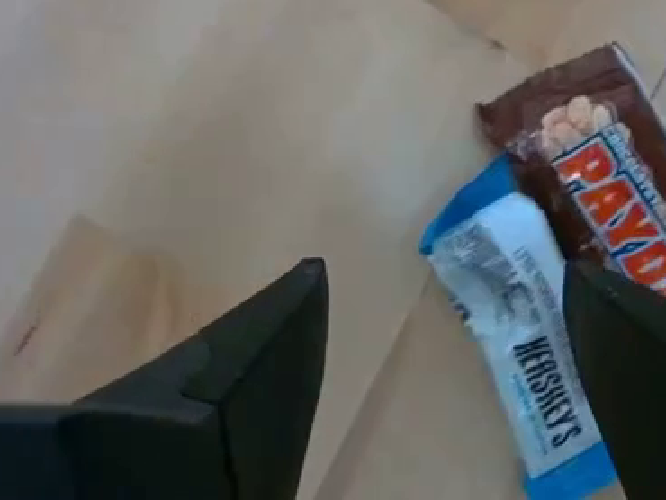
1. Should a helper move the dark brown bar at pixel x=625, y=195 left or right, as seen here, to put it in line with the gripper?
Left.
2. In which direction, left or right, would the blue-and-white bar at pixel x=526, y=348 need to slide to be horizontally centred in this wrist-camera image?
Left.
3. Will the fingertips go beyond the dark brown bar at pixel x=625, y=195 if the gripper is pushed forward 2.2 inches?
Yes.
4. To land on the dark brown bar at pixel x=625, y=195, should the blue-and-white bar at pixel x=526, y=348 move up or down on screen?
Up.
